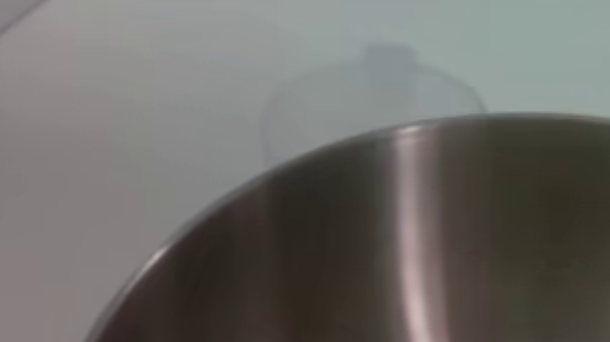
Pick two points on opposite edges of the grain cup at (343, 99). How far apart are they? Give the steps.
Actual size ≈ 8.4 cm
Edges: (259, 121), (445, 73)
Size in pixels = sqrt((445 - 259)^2 + (121 - 73)^2) = 192 px
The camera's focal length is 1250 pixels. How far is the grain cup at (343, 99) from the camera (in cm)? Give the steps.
Depth = focal length * actual size / size in pixels = 1250 * 8.4 / 192 = 54.7 cm
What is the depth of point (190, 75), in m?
0.54
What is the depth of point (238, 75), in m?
0.55
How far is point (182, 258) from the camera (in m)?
0.32
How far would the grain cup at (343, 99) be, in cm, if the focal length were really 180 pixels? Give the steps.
Depth = focal length * actual size / size in pixels = 180 * 8.4 / 192 = 7.9 cm
